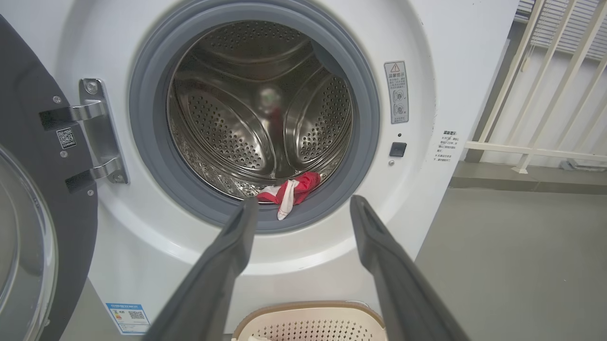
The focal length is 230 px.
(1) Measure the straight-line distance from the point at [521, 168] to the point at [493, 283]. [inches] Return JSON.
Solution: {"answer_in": 44.8}
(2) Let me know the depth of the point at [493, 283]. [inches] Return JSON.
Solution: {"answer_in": 29.1}
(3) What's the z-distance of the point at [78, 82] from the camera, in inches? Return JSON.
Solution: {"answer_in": 10.2}
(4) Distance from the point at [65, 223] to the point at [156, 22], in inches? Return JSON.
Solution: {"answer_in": 9.8}
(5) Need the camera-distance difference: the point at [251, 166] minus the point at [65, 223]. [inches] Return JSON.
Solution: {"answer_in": 19.0}
